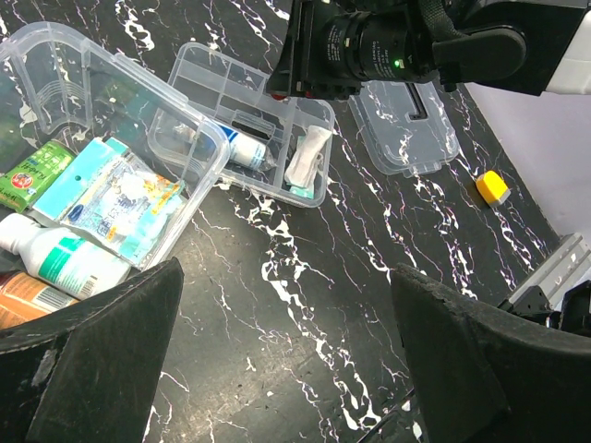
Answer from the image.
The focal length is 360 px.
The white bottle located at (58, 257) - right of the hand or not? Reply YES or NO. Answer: NO
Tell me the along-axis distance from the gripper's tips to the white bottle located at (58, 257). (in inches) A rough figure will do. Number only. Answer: 3
